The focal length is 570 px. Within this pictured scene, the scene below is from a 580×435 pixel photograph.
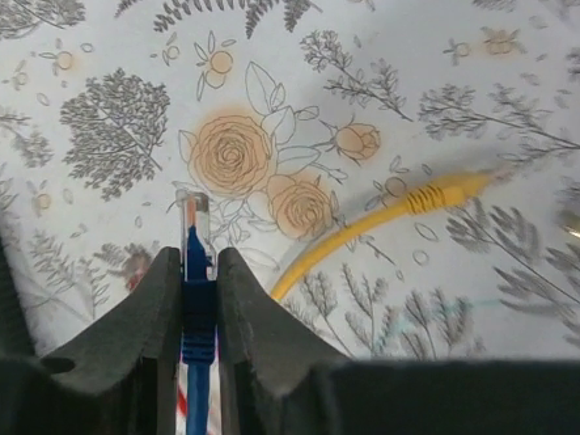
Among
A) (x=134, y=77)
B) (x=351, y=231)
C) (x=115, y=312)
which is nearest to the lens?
(x=115, y=312)

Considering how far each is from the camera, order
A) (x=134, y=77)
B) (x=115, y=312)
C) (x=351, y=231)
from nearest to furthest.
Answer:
1. (x=115, y=312)
2. (x=351, y=231)
3. (x=134, y=77)

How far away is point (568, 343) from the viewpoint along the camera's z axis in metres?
0.255

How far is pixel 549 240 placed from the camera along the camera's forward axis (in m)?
0.253

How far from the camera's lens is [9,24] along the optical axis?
270 mm

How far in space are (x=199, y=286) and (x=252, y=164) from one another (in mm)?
130

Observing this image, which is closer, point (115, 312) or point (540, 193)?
point (115, 312)

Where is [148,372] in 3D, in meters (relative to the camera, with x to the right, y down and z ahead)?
(-0.019, 0.020, 0.073)

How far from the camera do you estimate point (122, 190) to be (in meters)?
0.270

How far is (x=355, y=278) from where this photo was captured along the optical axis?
0.858 ft

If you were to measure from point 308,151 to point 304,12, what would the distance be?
0.063m

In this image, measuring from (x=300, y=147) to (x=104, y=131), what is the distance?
0.318 ft

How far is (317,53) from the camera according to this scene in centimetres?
25.7

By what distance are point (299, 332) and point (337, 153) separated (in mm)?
176

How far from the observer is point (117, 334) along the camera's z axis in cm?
8.5

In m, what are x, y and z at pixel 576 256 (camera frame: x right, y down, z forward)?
(0.116, 0.015, 0.252)

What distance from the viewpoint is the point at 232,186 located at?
0.264 m

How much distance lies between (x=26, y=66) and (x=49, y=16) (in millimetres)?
28

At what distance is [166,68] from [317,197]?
9.4 centimetres

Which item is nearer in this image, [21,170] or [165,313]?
[165,313]

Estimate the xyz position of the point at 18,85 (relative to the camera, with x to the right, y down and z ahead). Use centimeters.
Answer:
(-14.0, -6.8, 27.2)

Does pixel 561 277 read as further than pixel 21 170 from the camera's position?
No

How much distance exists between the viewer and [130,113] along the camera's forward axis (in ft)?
0.876
